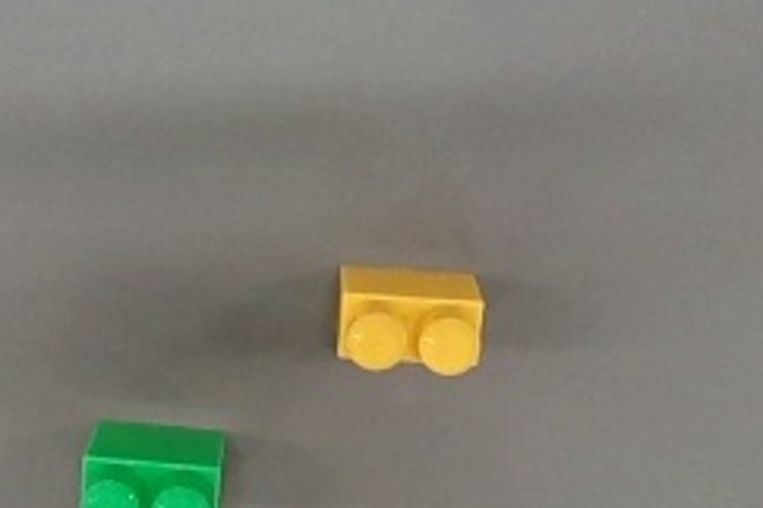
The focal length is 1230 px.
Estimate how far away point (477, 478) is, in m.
0.59
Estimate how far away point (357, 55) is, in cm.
54.8
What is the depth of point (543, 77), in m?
0.55
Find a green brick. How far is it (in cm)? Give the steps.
Location: (156, 478)
Endpoints: (80, 474), (221, 487)
Size in the image = √((221 - 80)² + (487 - 474)²) = 142 px
Actual size ≈ 6.4 cm
Distance = focal length × actual size / size in the image = 1230 × 6.4 / 142 = 55.4 cm
